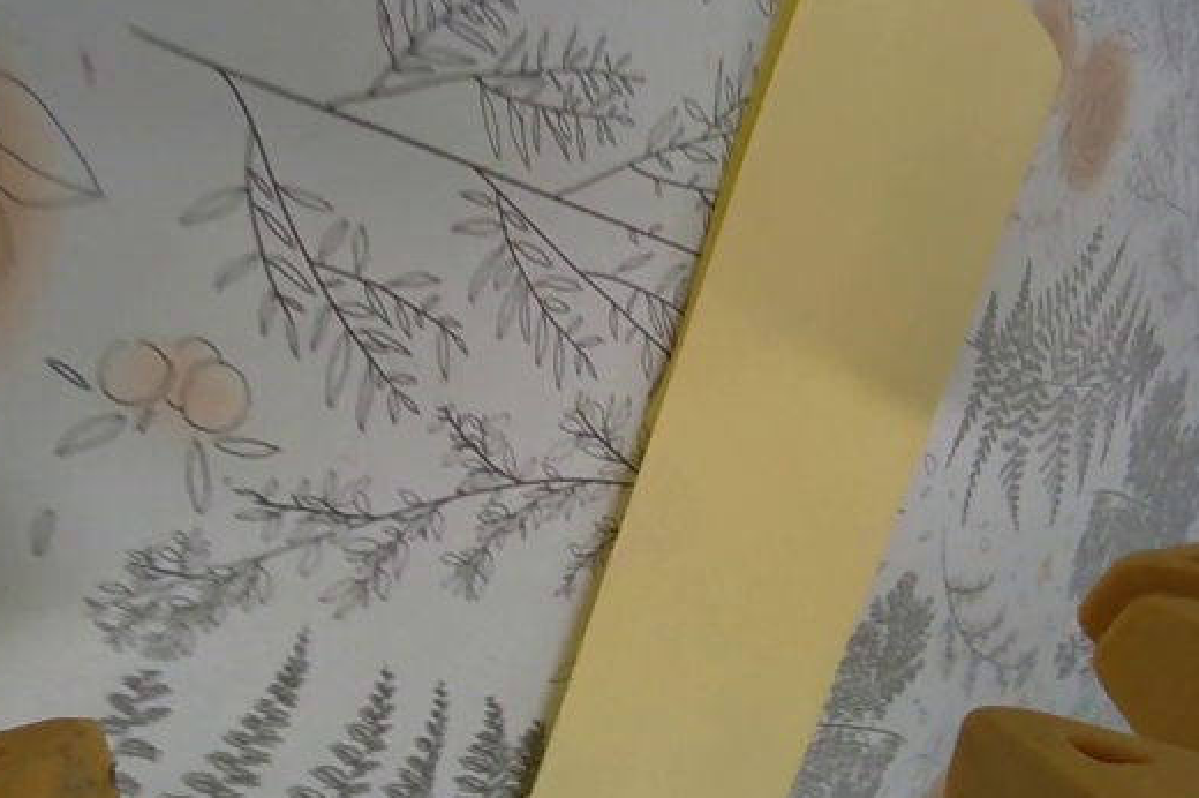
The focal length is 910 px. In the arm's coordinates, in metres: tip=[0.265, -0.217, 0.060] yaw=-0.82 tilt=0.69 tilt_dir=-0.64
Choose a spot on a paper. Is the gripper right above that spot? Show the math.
Paper: pixel (819, 397)
Going straight down, the gripper lands at: (305, 575)
Error right in the image ≈ 0.124 m
Error up in the image ≈ 0.001 m
Image right, in the arm's axes = (cos(yaw), sin(yaw)) = (cos(-0.82), sin(-0.82)) = (0.682, -0.731)
Image up, in the arm's axes = (-sin(yaw), cos(yaw)) = (0.731, 0.682)
Move = error right × image right + error up × image up = 0.124 × (0.682, -0.731) + 0.001 × (0.731, 0.682) = (0.085, -0.090) m
Goal = tip + move = (0.265, -0.217) + (0.085, -0.090) = (0.350, -0.307) m
Length of the move = √(0.085² + (-0.090)²) = 0.124 m
Lined up (within 0.02 m)? 0.124 ≥ 0.02, so no
